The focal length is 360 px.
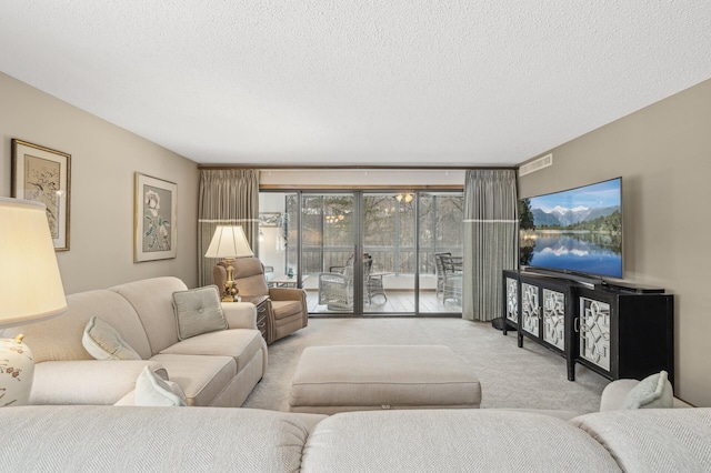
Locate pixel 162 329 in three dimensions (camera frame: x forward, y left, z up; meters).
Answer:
(2.71, 1.43, -0.69)

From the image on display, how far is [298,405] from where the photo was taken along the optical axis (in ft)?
6.97

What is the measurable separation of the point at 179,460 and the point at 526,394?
292cm

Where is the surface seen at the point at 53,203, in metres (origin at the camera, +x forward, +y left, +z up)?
(2.75, 2.28, 0.25)

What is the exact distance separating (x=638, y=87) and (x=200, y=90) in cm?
307

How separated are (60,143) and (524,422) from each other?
11.6ft

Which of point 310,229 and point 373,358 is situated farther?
point 310,229

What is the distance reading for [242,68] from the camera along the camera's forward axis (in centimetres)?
226

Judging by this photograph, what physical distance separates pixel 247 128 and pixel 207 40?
159 cm

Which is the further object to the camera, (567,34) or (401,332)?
(401,332)

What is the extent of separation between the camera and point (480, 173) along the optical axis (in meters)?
5.32

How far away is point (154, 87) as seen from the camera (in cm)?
256

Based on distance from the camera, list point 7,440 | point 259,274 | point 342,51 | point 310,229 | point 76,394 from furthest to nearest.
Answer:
point 310,229 → point 259,274 → point 342,51 → point 76,394 → point 7,440

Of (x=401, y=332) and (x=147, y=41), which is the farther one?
(x=401, y=332)

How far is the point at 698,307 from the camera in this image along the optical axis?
8.34 feet

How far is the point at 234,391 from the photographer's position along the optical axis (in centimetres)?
243

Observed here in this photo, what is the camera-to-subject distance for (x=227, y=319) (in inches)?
124

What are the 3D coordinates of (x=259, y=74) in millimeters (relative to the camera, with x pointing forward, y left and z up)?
(2350, 619, 1042)

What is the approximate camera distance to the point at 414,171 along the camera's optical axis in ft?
17.8

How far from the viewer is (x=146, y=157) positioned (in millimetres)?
3967

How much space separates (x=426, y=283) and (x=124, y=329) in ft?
13.6

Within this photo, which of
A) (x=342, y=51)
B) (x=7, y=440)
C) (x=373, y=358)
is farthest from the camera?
(x=373, y=358)

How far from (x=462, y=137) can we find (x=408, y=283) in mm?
2532
